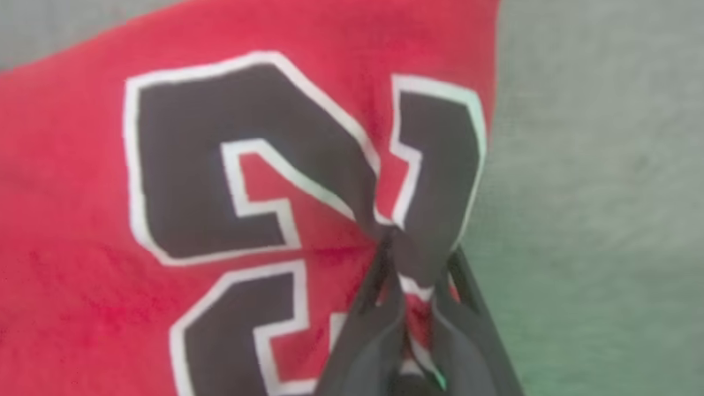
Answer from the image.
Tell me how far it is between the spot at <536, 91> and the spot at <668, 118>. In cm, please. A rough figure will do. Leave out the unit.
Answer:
4
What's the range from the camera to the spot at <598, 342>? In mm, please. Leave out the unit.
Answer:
127
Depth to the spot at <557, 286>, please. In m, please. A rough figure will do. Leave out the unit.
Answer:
0.13
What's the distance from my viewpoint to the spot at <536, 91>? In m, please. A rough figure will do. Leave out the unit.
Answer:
0.14
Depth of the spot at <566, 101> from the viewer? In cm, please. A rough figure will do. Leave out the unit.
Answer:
14
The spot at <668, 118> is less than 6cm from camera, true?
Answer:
no
